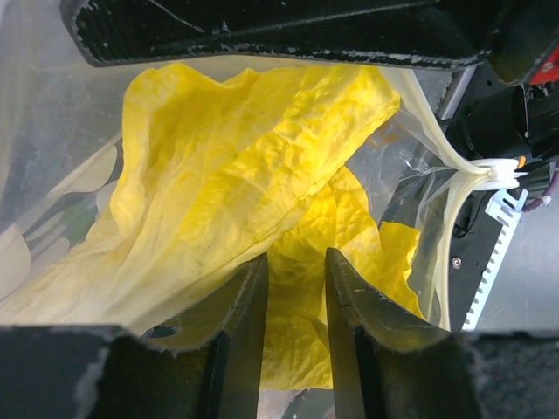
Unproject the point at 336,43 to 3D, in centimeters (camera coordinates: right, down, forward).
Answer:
(1.1, -3.3, 7.4)

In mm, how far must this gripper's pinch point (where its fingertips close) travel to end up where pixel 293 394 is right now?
198

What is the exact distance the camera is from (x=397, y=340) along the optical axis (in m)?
0.063

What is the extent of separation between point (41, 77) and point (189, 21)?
0.260m

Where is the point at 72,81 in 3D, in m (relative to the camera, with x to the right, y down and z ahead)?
(-0.149, -0.092, 0.279)

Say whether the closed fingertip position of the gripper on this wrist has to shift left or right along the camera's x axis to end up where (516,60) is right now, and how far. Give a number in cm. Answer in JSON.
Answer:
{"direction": "right", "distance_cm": 3.9}

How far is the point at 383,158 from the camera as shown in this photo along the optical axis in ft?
1.119

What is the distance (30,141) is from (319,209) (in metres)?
0.229

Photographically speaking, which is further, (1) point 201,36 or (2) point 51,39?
(2) point 51,39

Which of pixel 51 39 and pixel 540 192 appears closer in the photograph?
pixel 51 39

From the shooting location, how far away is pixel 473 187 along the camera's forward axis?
35.2 cm

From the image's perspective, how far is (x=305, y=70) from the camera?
0.119 m

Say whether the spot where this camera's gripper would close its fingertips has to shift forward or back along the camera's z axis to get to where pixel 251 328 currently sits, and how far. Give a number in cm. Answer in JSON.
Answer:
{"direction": "back", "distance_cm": 5.3}

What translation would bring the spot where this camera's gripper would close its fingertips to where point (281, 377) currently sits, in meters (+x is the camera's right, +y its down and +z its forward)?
(-0.006, 0.042, -0.013)

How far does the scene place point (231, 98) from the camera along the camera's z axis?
128mm

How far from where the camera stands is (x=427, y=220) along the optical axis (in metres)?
0.343

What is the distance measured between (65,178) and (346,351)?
257 mm

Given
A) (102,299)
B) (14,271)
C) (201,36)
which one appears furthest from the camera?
(14,271)

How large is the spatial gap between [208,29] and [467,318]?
360mm

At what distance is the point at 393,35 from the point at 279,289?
0.096m

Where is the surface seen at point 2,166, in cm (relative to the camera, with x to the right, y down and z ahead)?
(-18.6, -2.9, 26.3)

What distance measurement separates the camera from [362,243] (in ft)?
0.493

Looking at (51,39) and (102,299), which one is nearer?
(102,299)

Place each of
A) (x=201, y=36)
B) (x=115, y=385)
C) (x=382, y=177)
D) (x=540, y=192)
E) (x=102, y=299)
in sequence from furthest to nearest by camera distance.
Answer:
(x=540, y=192) > (x=382, y=177) > (x=102, y=299) > (x=201, y=36) > (x=115, y=385)

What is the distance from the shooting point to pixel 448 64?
75 mm

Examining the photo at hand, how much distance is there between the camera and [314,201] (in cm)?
14.5
